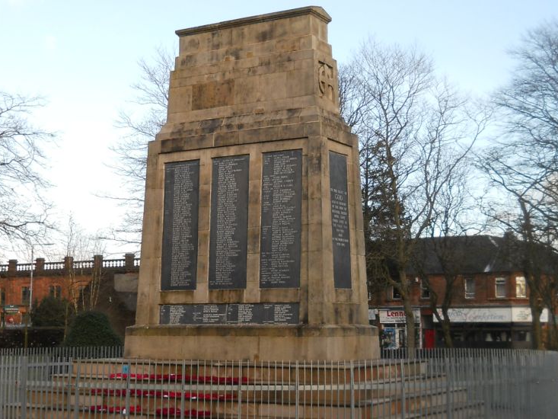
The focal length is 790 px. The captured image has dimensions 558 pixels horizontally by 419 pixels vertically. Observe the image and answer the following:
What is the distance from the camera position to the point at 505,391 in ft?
46.0

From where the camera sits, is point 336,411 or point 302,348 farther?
point 302,348

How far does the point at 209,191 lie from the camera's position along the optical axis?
637 inches

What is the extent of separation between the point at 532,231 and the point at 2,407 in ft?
82.9

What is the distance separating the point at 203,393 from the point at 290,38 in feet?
24.4

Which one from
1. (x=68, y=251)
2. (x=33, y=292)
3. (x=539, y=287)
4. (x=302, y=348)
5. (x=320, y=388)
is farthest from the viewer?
(x=33, y=292)

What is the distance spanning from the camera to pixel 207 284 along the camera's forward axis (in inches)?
622

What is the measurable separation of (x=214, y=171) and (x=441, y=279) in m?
47.1

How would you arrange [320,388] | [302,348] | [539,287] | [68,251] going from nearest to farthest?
1. [320,388]
2. [302,348]
3. [539,287]
4. [68,251]

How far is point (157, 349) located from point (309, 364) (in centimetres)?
376

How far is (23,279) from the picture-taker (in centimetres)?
6688

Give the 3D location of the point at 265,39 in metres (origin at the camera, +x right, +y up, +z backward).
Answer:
(-0.29, 3.53, -16.51)

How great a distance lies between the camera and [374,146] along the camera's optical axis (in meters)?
36.2

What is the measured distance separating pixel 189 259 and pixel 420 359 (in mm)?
5039

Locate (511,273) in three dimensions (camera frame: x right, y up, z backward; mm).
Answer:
(16754, -4626, -57166)

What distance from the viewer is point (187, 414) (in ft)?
43.3

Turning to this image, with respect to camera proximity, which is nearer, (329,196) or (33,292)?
(329,196)

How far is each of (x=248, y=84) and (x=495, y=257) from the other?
3068cm

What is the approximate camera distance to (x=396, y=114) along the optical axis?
1488 inches

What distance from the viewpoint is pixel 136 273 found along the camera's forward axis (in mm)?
47093

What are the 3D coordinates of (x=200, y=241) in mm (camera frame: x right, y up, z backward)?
(-1589, -640, -16030)

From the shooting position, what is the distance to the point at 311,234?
14907 mm

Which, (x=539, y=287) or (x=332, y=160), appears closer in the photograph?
(x=332, y=160)
